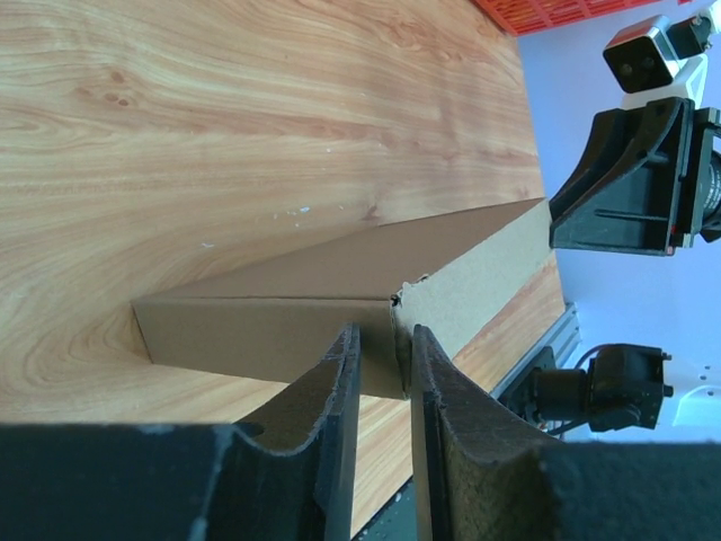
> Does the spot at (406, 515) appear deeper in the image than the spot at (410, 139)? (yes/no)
No.
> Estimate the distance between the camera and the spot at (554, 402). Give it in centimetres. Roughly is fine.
~55 centimeters.
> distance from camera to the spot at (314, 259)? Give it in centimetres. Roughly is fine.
~24 centimeters.
